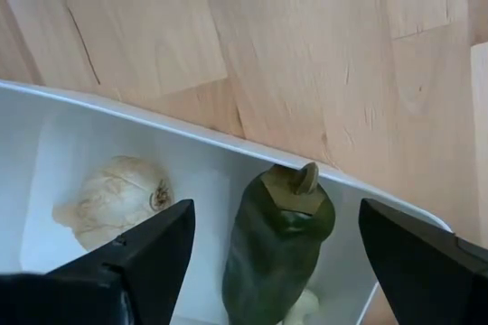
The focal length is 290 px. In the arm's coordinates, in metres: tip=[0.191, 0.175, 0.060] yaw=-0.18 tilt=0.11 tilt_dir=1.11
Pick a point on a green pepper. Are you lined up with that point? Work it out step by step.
Green pepper: at (277, 239)
Spot straight below the gripper: (284, 213)
Error right in the picture ≈ -0.001 m
Error up in the picture ≈ -0.012 m
Picture right, in the arm's axes = (cos(yaw), sin(yaw)) = (cos(-0.18), sin(-0.18)) = (0.984, -0.179)
Picture up, in the arm's axes = (-sin(yaw), cos(yaw)) = (0.179, 0.984)
Move = error right · picture right + error up · picture up = -0.001 · (0.984, -0.179) + (-0.012) · (0.179, 0.984) = (-0.003, -0.012) m
New position = tip + move = (0.191, 0.175) + (-0.003, -0.012) = (0.188, 0.163) m
Distance to move = √((-0.003)² + (-0.012)²) = 0.012 m
Lined up (within 0.02 m)? 0.012 < 0.02, so yes
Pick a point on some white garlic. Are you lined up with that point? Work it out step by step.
White garlic: at (115, 203)
Spot straight below the gripper: (284, 213)
Error right in the picture ≈ -0.068 m
Error up in the picture ≈ -0.001 m
Picture right, in the arm's axes = (cos(yaw), sin(yaw)) = (cos(-0.18), sin(-0.18)) = (0.984, -0.179)
Picture up, in the arm's axes = (-sin(yaw), cos(yaw)) = (0.179, 0.984)
Move = error right · picture right + error up · picture up = -0.068 · (0.984, -0.179) + (-0.001) · (0.179, 0.984) = (-0.067, 0.011) m
New position = tip + move = (0.191, 0.175) + (-0.067, 0.011) = (0.124, 0.186) m
Distance to move = √((-0.067)² + 0.011²) = 0.068 m
Lined up (within 0.02 m)? 0.068 ≥ 0.02, so no
